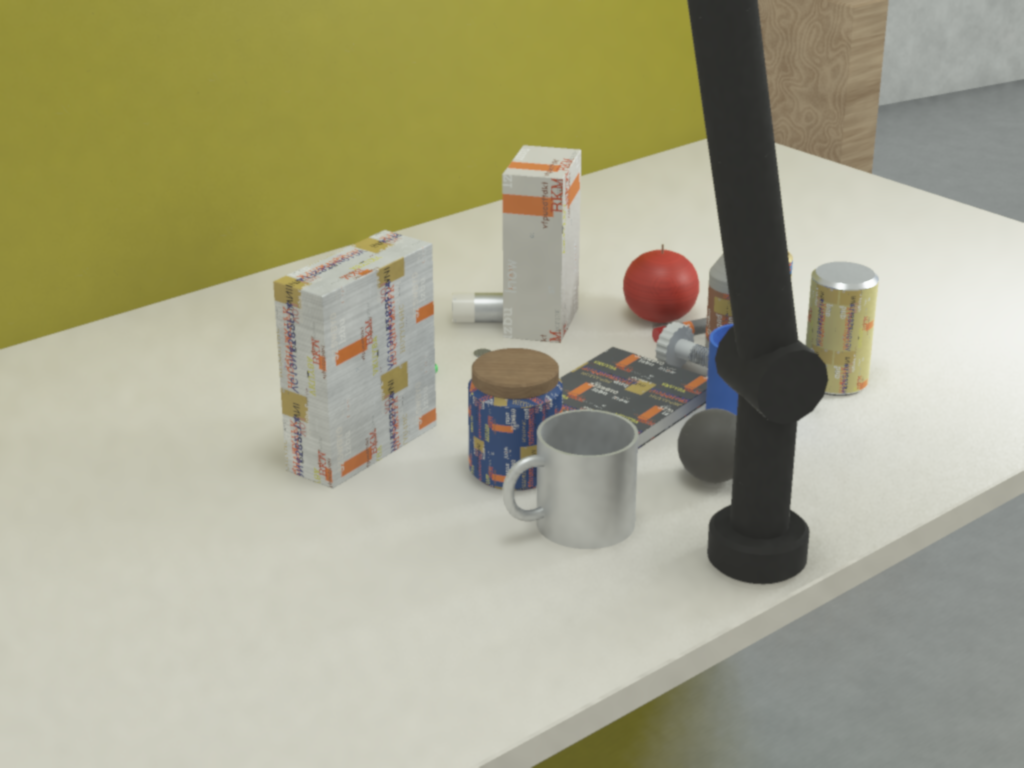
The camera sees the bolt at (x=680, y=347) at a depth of 1.8 m.
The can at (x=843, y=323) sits 1.7 m from the camera.
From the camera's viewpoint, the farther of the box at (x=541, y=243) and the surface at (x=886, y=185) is the surface at (x=886, y=185).
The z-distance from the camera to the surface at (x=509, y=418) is 1.5 m.
